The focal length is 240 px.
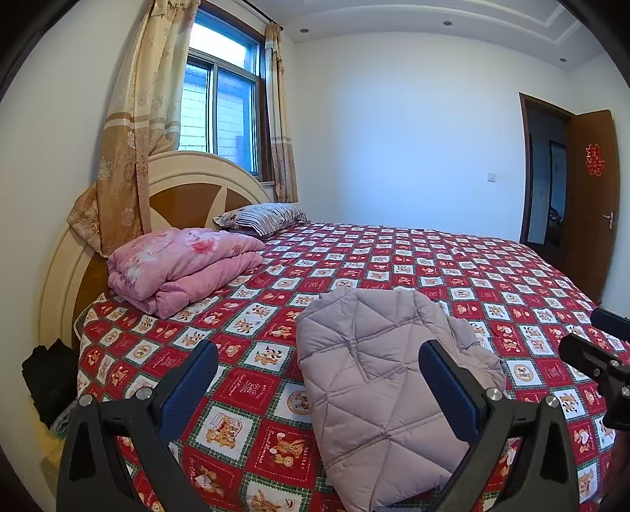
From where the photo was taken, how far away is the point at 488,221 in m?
1.963

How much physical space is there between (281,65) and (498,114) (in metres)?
2.146

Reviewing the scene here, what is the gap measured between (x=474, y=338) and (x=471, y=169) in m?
2.266

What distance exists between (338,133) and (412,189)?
0.910 meters

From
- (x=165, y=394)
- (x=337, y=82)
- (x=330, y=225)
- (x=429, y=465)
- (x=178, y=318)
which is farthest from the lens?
(x=337, y=82)

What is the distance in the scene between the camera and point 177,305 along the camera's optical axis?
1.909ft

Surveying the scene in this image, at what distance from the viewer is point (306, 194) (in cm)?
241.1

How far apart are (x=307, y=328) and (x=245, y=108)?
6.726 feet

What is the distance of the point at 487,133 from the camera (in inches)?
64.95

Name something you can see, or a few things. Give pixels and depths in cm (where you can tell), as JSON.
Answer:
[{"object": "headboard", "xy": [184, 193], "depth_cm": 108.5}, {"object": "open door", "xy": [590, 196]}, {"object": "folded pink quilt", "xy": [181, 263], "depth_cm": 63.3}, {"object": "dark bag", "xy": [47, 377]}, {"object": "striped pillow", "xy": [259, 216], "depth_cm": 129.9}, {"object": "red patterned bedspread", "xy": [453, 268], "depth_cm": 85.5}]

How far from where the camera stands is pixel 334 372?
0.988 ft

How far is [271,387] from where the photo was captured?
0.372 meters

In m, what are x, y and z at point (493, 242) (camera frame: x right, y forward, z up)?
(1.092, 1.206, 0.180)

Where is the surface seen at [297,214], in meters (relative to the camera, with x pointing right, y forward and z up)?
(-0.135, 1.637, 0.389)

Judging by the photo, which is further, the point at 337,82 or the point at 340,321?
the point at 337,82

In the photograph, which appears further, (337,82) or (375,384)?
(337,82)

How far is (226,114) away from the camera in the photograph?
1435 mm

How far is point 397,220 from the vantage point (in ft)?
7.427
